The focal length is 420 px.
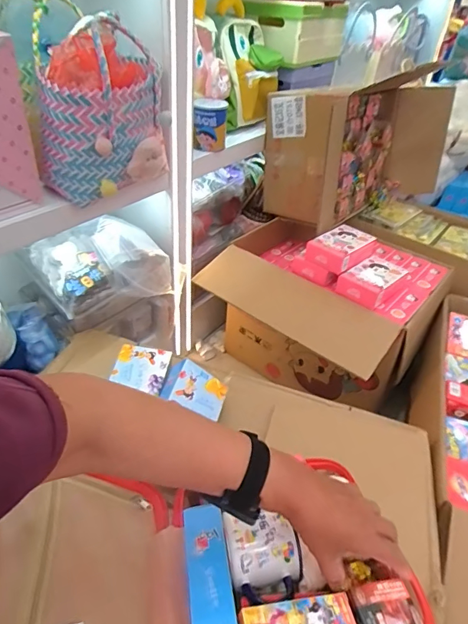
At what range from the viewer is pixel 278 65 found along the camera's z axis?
1076mm

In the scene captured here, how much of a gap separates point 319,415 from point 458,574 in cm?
28.3

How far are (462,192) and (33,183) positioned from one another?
4.291 ft

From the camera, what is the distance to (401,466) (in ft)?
2.305

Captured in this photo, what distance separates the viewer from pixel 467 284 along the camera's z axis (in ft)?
3.495

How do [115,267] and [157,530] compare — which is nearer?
[157,530]

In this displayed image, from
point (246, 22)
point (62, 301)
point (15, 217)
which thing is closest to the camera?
point (15, 217)

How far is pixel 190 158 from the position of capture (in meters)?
0.916

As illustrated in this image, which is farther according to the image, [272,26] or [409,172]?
[409,172]

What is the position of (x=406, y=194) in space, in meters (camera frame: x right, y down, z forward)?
(0.561, -0.386, 1.357)

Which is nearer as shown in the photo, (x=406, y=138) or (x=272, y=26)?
(x=272, y=26)

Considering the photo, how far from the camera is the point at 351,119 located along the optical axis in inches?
43.37

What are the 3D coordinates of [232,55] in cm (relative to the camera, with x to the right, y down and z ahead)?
(-0.4, -63.1, 98.7)

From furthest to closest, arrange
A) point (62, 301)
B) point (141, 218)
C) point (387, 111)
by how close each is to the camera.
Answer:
point (387, 111) > point (141, 218) > point (62, 301)

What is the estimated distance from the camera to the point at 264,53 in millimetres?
1057

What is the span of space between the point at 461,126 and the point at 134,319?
114.5cm

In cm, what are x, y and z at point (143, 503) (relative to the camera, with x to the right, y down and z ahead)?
(-12.4, 25.8, 59.2)

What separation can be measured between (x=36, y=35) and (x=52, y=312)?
1.820 feet

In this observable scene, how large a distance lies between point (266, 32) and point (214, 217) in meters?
0.519

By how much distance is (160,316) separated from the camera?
109.5 cm

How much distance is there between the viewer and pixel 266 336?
1136 mm

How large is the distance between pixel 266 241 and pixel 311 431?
1.991ft

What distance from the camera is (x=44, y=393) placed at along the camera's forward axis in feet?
1.054
